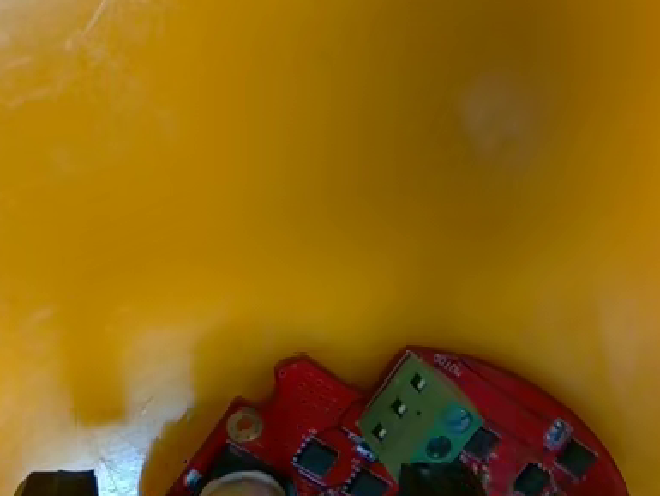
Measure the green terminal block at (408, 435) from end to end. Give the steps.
Actual size ≈ 1.7 cm
Opposite edges: (385, 466), (450, 381)
Size in the image = √((450 − 385)² + (466 − 381)²) = 107 px
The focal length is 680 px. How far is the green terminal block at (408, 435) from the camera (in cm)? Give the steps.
Depth = focal length × actual size / size in the image = 680 × 1.7 / 107 = 10.8 cm
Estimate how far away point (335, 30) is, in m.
0.099
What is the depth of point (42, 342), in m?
0.108
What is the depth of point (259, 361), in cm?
11.2
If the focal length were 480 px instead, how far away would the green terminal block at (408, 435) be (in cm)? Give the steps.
Depth = focal length × actual size / size in the image = 480 × 1.7 / 107 = 7.6 cm
